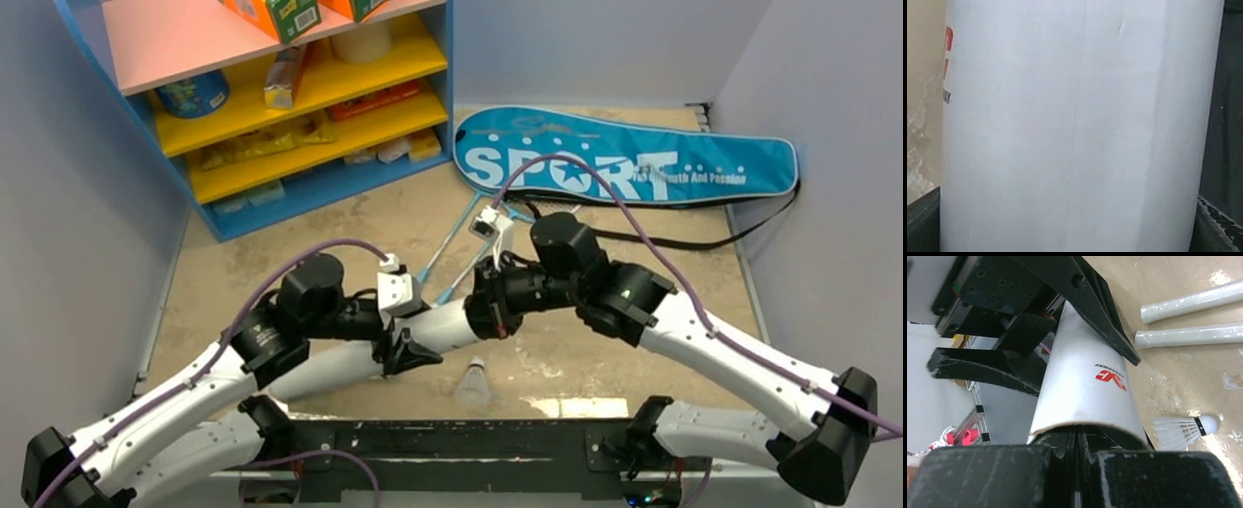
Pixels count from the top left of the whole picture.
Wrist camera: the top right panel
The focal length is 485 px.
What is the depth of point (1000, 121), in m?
0.089
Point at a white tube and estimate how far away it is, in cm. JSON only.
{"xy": [1081, 67], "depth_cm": 8.6}
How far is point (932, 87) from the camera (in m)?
0.362
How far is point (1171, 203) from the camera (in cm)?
9.9
